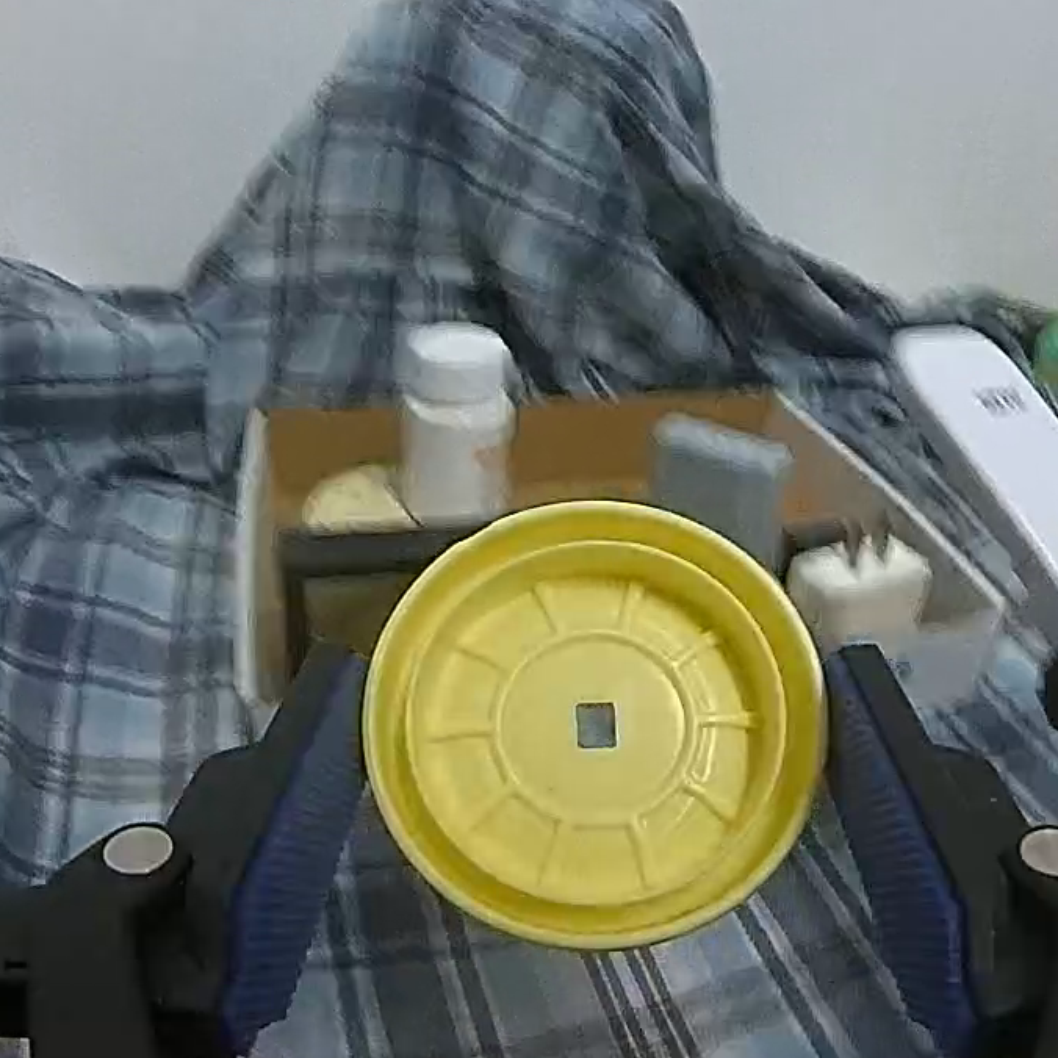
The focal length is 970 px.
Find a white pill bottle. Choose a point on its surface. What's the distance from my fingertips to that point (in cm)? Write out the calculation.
Where the fingertips would meet: pixel (594, 663), depth ≈ 13.1 cm
White pill bottle: pixel (453, 370), depth ≈ 28.4 cm
Ahead = object depth - fingertip depth = 28.4 - 13.1 = 15.3 cm
Right of the fingertips ≈ -4.2 cm
Down from the fingertips ≈ -4.7 cm
Distance = √(ahead² + right² + down²) = √(15.3² + (-4.2)² + (-4.7)²) = 16.5 cm
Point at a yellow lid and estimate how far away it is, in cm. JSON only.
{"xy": [592, 709], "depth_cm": 11.6}
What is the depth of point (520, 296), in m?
0.42
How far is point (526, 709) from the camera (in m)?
0.12
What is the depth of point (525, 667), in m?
0.12
